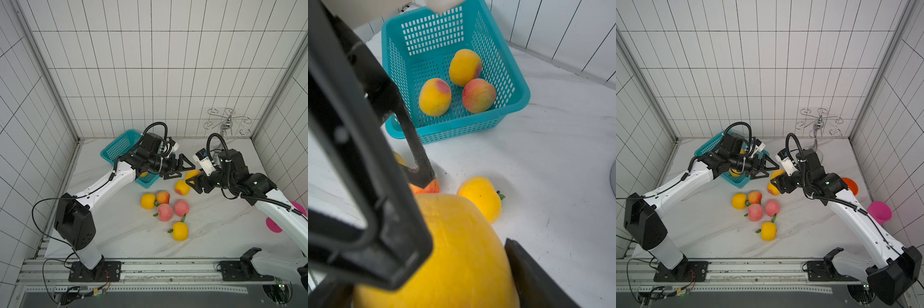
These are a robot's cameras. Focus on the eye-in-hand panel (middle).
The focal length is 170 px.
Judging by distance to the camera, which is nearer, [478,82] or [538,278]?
[538,278]

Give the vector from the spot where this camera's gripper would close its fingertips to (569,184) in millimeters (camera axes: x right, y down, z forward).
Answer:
(213, 3, 267)

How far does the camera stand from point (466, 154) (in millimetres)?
388

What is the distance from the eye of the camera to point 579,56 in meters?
0.474

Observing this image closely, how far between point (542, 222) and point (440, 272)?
0.325 m

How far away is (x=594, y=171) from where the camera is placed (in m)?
0.370

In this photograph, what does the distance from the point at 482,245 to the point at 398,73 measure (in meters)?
0.447

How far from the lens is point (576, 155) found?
1.258 ft

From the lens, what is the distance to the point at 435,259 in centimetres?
5.6

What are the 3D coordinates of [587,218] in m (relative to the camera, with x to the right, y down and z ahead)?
(0.213, 0.104, 0.337)

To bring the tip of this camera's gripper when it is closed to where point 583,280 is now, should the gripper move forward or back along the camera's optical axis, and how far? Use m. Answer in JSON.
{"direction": "forward", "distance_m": 0.207}

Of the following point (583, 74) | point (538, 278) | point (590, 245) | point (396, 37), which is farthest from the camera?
point (583, 74)

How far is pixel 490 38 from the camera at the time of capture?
15.75 inches

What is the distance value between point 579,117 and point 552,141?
83 mm

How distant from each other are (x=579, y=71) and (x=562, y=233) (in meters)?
0.385

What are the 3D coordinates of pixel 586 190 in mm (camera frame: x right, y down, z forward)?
(224, 62, 356)

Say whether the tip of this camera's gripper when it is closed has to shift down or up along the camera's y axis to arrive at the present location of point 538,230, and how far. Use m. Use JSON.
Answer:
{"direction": "down", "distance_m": 0.075}

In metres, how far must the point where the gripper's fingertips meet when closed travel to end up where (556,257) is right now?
0.296

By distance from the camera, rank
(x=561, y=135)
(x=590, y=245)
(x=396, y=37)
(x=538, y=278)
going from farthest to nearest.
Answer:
(x=396, y=37)
(x=561, y=135)
(x=590, y=245)
(x=538, y=278)

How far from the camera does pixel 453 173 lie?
372mm

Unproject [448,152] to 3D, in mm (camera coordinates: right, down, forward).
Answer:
(-33, -3, 392)

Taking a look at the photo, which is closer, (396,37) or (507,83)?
(507,83)

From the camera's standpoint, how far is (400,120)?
0.454ft

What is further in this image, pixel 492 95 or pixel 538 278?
pixel 492 95

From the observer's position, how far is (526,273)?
8.0 centimetres

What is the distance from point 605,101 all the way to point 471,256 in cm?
49.8

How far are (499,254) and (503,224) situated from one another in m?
0.280
